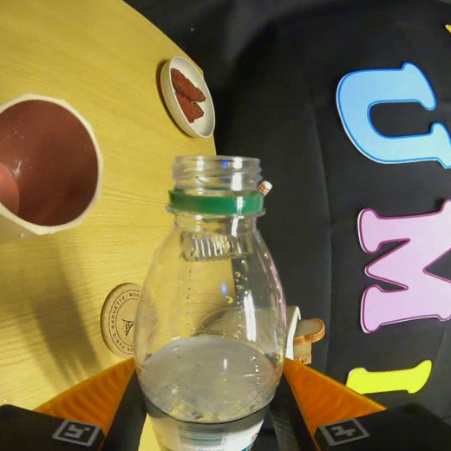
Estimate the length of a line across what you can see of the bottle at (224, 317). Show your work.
Physical size ≈ 5.5 cm
Opposite edges: (136, 317), (284, 317)
Size in the image = 284 − 136 = 148 px
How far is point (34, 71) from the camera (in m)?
0.22
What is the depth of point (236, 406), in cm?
9.3
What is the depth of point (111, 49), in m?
0.34
